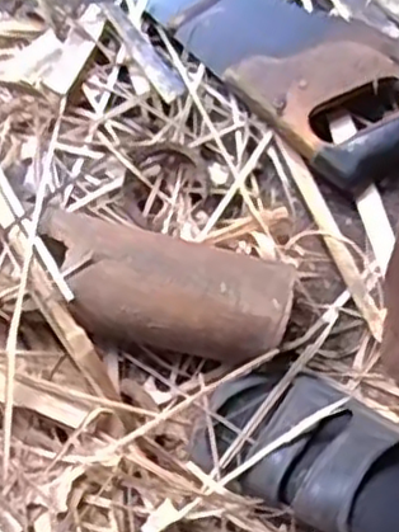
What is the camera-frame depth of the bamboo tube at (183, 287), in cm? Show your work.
Edges: (42, 232), (293, 296)
Actual span across the view ≈ 19.0 cm
Span in pixels = √((293 − 42)² + (296 − 232)²) = 259 px
Focal length ≈ 830 px
Distance from the camera = focal length × actual span ÷ span in pixels = 830 × 19.0 ÷ 259 = 60.9 cm
